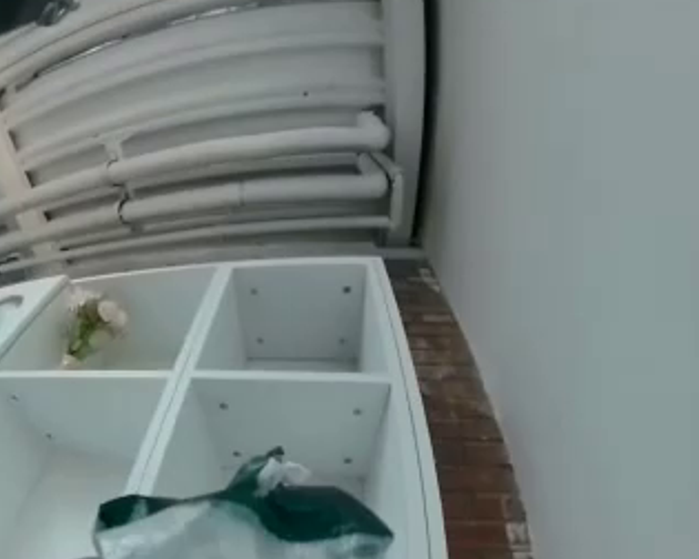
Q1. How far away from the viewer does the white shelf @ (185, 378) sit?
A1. Looking through the camera, the white shelf @ (185, 378) is about 39.0 cm away.

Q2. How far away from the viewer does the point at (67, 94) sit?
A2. Looking through the camera, the point at (67, 94) is about 128.6 cm away.

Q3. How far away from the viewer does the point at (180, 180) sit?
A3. Looking through the camera, the point at (180, 180) is about 135.6 cm away.

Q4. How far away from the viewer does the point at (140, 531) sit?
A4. Looking through the camera, the point at (140, 531) is about 4.7 cm away.

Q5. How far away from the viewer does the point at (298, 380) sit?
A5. Looking through the camera, the point at (298, 380) is about 40.7 cm away.

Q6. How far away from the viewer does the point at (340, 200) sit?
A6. Looking through the camera, the point at (340, 200) is about 133.8 cm away.

